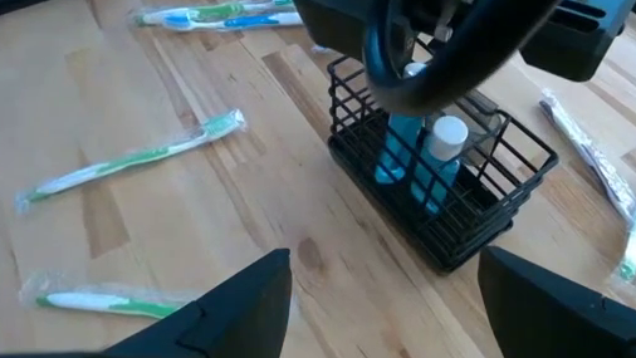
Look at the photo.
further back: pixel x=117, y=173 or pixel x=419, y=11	pixel x=117, y=173
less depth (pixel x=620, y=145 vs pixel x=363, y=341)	pixel x=363, y=341
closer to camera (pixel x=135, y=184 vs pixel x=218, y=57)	pixel x=135, y=184
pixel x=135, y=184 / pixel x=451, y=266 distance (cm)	27.7
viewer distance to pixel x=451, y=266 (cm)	30.3
